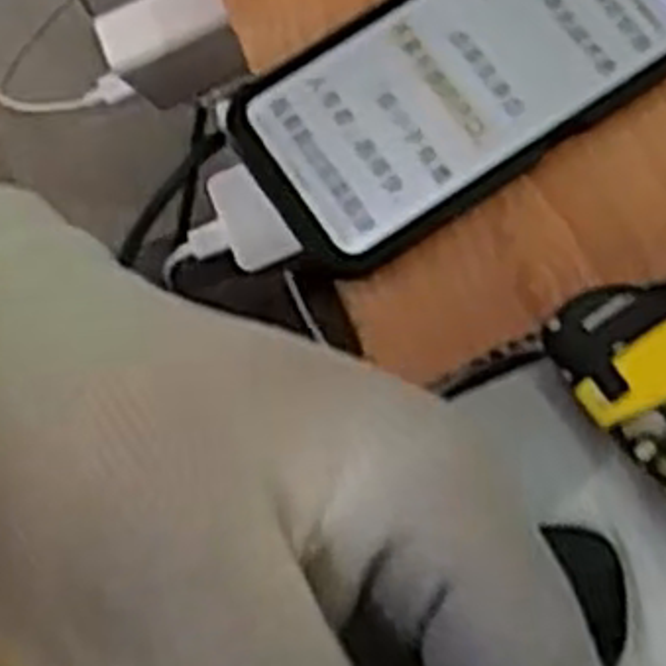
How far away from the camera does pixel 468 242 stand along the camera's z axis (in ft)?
1.550

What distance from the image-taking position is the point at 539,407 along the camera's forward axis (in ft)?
1.255

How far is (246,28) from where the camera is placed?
0.500m

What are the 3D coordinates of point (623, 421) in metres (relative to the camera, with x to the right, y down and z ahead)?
(0.078, 0.024, 0.361)

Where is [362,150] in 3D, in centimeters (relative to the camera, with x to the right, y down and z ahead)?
(1.0, -6.4, 47.3)

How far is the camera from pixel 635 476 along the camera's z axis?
375 mm

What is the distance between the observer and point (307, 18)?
49.8 cm

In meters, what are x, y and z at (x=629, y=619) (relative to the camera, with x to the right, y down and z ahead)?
(0.081, 0.078, 0.370)

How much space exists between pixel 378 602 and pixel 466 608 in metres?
0.014

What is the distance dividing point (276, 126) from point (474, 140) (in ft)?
0.234

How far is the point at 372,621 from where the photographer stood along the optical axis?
0.670 feet

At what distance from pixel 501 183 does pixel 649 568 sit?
157 millimetres

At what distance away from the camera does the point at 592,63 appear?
471 millimetres

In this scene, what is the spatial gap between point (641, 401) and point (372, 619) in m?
0.175

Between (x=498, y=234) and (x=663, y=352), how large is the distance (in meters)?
0.122

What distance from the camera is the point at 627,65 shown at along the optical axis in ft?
1.545

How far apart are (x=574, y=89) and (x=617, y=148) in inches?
1.04

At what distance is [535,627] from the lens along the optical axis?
7.57 inches
